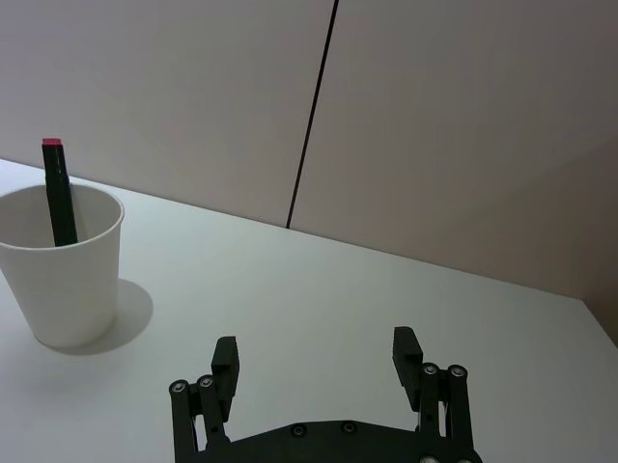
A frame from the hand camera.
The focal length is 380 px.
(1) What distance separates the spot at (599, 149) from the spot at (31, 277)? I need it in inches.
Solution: Around 21.5 inches.
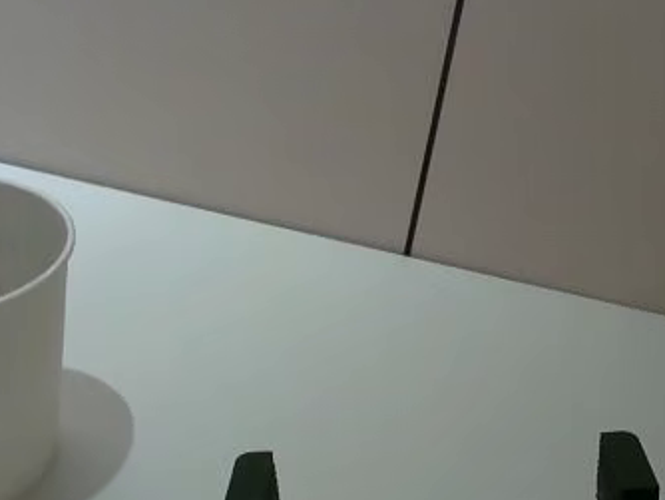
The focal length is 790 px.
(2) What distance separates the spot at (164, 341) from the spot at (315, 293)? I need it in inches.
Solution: Around 3.8 inches.
